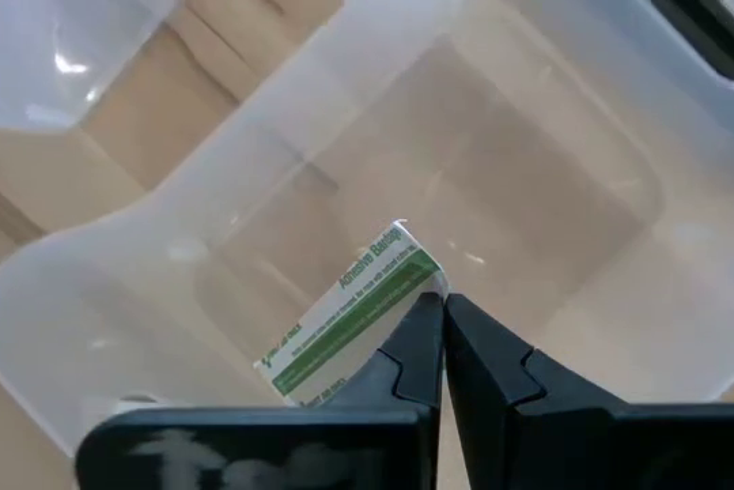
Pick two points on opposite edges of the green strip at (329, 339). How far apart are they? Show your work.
Real size ≈ 5.8 cm
Opposite edges: (274, 386), (429, 257)
Size in pixels = sqrt((429 - 274)^2 + (386 - 257)^2) = 202 px
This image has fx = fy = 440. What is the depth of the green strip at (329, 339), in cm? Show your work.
Depth = focal length * real size / size in pixels = 440 * 5.8 / 202 = 12.6 cm
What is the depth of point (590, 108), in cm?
17.8
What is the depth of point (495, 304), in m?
0.18
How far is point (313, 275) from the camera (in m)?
0.18
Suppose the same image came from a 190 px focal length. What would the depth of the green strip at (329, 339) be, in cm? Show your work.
Depth = focal length * real size / size in pixels = 190 * 5.8 / 202 = 5.5 cm
